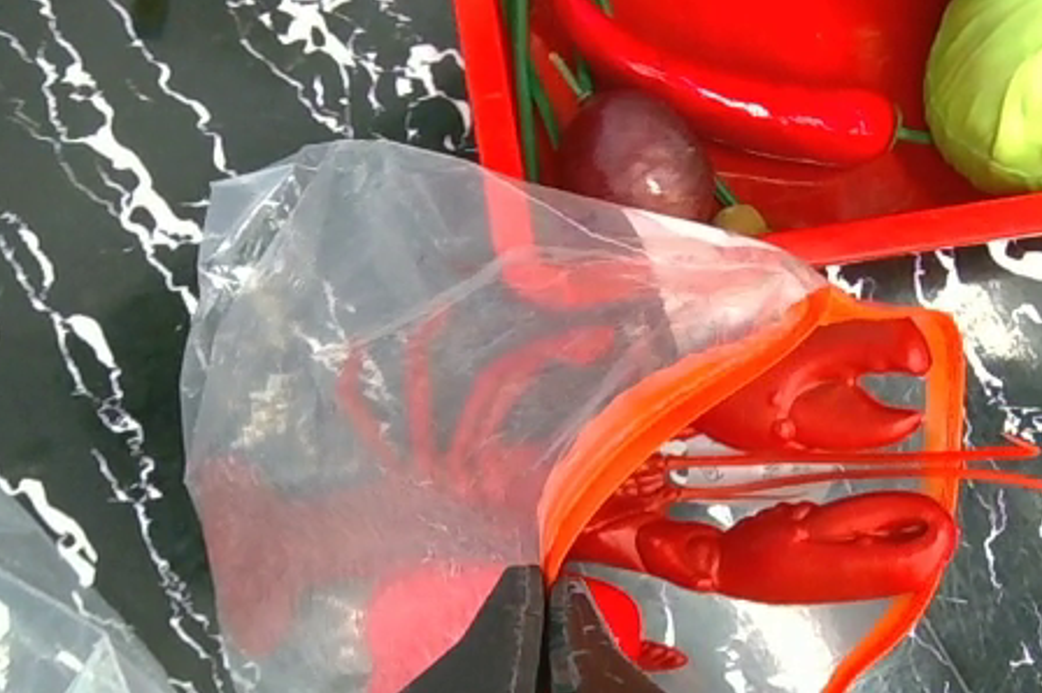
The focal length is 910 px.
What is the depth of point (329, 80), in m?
0.38
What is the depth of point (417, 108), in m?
0.38
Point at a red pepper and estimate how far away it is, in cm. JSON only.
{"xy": [840, 126], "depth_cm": 35.3}
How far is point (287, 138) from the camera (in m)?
0.38
